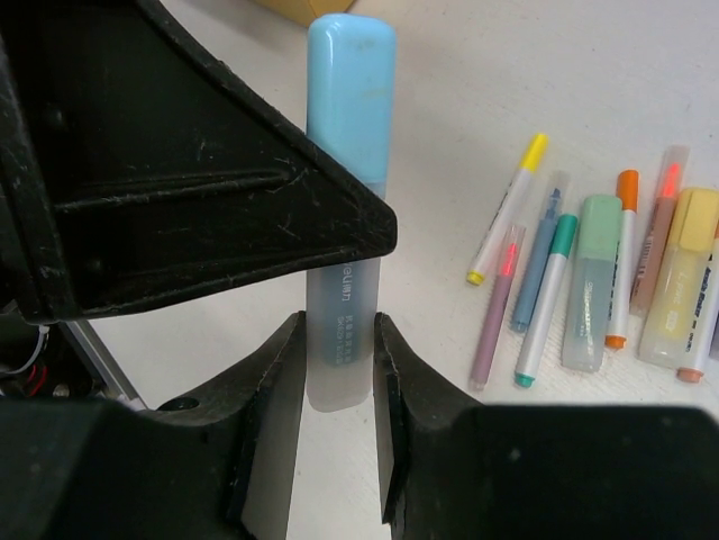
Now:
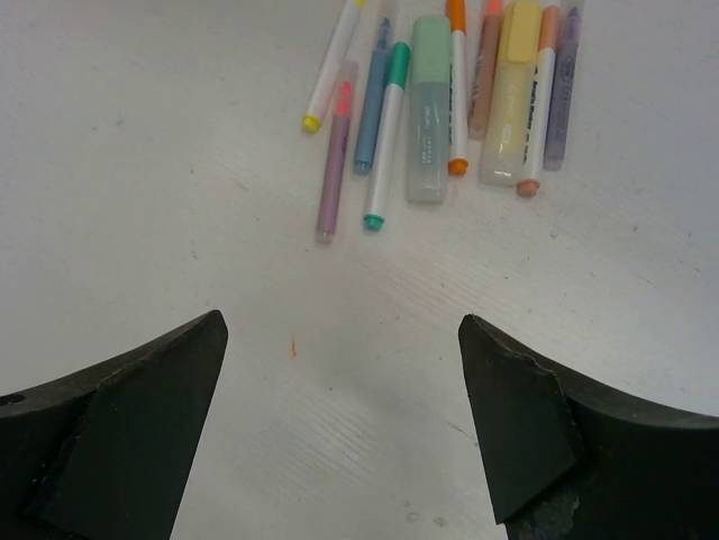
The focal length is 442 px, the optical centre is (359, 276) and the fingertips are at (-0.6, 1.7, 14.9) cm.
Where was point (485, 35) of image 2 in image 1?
[657, 217]
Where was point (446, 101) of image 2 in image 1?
[610, 278]
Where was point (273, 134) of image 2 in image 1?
[440, 280]
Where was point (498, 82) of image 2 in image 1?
[666, 266]
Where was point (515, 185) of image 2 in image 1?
[675, 368]
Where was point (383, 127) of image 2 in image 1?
[544, 293]
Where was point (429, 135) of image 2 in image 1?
[588, 308]
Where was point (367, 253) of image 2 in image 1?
[515, 405]
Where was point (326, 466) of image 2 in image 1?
out of view
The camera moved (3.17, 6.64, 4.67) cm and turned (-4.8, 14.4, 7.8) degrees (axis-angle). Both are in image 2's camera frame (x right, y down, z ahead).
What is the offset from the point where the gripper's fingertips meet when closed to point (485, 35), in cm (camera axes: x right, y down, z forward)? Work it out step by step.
Match in image 1: (657, 217)
Lens distortion: small
Without the rotation = (657, 217) rotated by (4.8, -14.4, -7.8) degrees = (508, 159)
Shift in y = 159 − 35 = 124 px
Pixels from centre = 159 − 276 = -117 px
Depth = (focal length × move down − pixels from centre × move ahead) / shift = (442 × 6.64 − (-117) × 4.67) / 124 = (2934.88 − (-546.39)) / 124 = 3481.27 / 124 = 28.1 cm
Right of the camera ≈ 8.1 cm
Down from the camera ≈ -15.5 cm
Offset = (right, down, depth) − fingertips = (8.1, -15.5, 28.1) − (-0.6, 1.7, 14.9) = (8.7, -17.2, 13.2) cm
Between the fingers? no
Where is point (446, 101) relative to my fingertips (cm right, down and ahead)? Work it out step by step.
Match in image 1: (610, 278)
Lens distortion: small
Without the rotation = (610, 278) rotated by (4.8, -14.4, -7.8) degrees = (476, 219)
Shift in y = 219 − 101 = 118 px
Pixels from centre = 219 − 276 = -57 px
Depth = (focal length × move down − pixels from centre × move ahead) / shift = (442 × 6.64 − (-57) × 4.67) / 118 = (2934.88 − (-266.19)) / 118 = 3201.07 / 118 = 27.1 cm
Right of the camera = (x − centre x) × depth / focal length = (446 − 359) × 27.1 / 442 = 5.3 cm
Down from the camera = (y − centre y) × depth / focal length = (101 − 276) × 27.1 / 442 = -10.7 cm
Offset = (right, down, depth) − fingertips = (5.3, -10.7, 27.1) − (-0.6, 1.7, 14.9) = (5.9, -12.4, 12.2) cm
Between the fingers? no
